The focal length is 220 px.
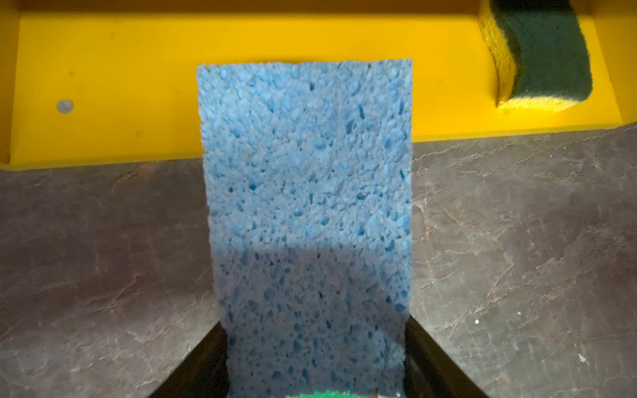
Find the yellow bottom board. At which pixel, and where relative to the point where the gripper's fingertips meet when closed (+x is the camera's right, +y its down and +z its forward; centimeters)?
(138, 86), offset (-12.8, -12.5, 6.5)

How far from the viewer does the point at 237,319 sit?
8.0 cm

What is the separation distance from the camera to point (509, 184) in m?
0.197

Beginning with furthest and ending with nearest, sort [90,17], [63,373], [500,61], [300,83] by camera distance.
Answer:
1. [500,61]
2. [90,17]
3. [63,373]
4. [300,83]

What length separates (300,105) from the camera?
77 millimetres

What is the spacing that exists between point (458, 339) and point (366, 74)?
19.5 centimetres

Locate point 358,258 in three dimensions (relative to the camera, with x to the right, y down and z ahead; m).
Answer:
(0.015, 0.021, 0.080)

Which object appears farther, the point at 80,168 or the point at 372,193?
the point at 80,168

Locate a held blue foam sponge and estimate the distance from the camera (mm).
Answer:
(306, 206), 79 mm

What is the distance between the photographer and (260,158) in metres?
0.078

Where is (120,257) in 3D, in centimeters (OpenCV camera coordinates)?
(-13.5, 3.9, 15.5)

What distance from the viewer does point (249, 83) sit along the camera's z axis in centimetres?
7.7

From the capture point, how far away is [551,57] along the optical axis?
17.3 centimetres

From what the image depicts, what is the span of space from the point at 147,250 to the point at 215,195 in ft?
0.395

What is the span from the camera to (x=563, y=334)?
18.3 centimetres

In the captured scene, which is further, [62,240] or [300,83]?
[62,240]

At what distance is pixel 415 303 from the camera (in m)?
0.173

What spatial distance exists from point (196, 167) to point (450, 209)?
0.674ft

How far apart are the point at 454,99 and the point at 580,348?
217 mm
